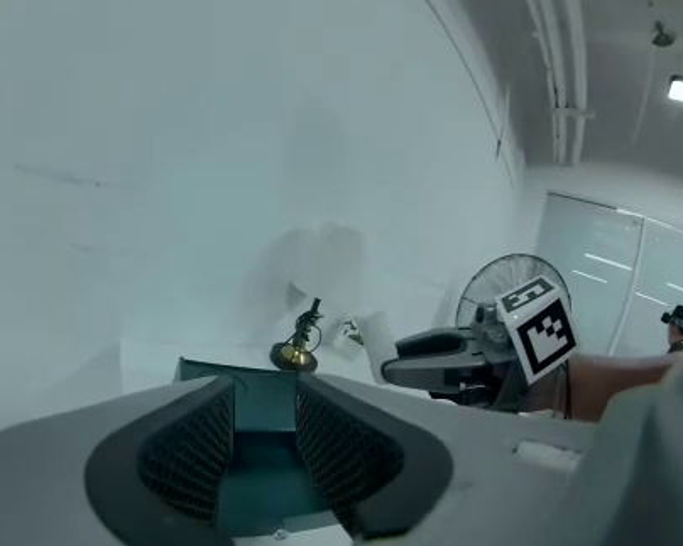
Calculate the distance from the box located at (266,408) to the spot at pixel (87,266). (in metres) around 0.426 m
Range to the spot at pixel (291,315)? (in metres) around 0.745 m
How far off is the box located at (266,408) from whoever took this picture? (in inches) around 16.0 in
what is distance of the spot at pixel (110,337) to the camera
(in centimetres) around 39.3 cm
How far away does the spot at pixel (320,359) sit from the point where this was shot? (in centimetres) around 85.3 cm
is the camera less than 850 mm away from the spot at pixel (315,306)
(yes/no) yes
